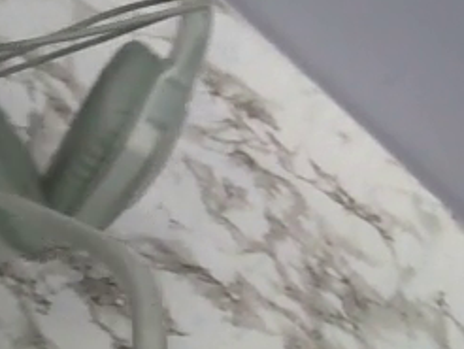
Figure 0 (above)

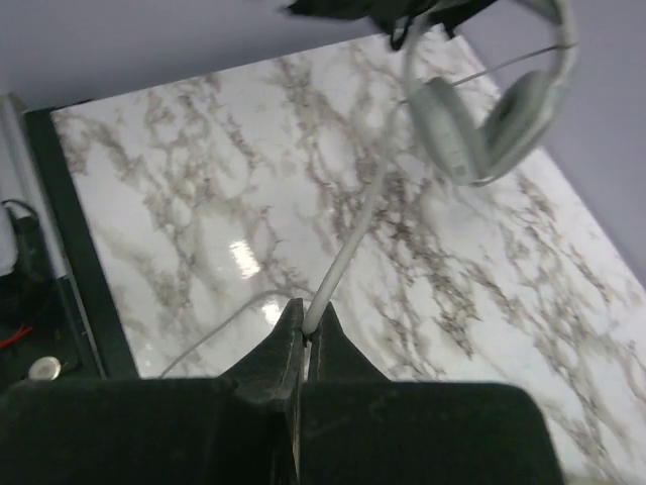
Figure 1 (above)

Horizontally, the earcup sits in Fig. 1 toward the right.
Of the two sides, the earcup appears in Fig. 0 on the left.
